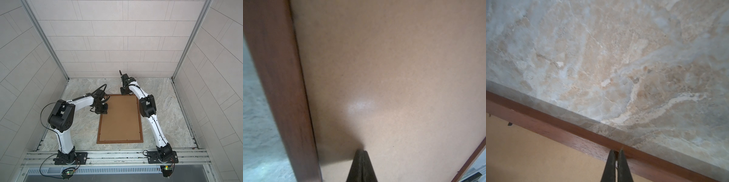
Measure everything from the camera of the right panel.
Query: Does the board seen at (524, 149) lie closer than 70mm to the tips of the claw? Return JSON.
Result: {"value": false}
